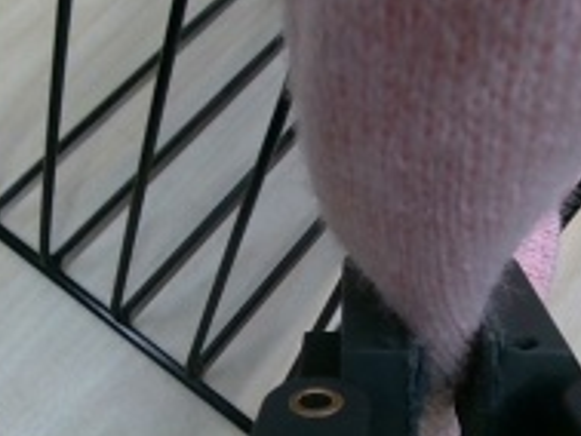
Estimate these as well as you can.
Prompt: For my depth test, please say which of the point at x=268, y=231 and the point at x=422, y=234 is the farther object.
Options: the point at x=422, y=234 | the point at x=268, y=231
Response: the point at x=268, y=231

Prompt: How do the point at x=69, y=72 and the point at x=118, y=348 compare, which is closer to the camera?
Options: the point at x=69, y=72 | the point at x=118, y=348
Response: the point at x=118, y=348

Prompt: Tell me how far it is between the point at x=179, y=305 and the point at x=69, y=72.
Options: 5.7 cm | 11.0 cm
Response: 11.0 cm

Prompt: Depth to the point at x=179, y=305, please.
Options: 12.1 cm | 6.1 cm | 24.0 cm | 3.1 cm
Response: 24.0 cm

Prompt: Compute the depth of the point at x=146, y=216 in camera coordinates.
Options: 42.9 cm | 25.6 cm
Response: 25.6 cm

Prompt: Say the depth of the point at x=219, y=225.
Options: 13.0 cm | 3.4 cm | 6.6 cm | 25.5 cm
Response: 25.5 cm

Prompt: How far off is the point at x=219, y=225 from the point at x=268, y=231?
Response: 1.9 cm

